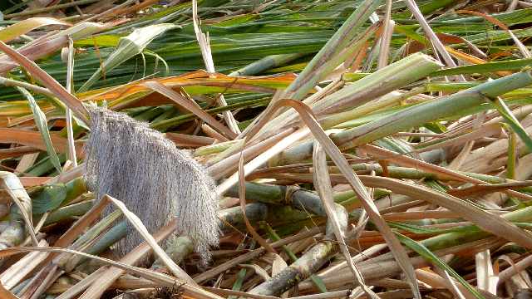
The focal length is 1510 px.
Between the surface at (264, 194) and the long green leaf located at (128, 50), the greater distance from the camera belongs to the long green leaf located at (128, 50).
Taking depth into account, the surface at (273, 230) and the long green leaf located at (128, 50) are 0.8 m apart.
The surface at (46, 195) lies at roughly 2.1 m from the camera.
